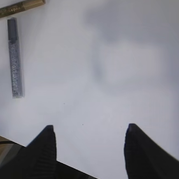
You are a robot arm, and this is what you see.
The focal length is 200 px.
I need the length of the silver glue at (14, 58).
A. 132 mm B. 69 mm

A

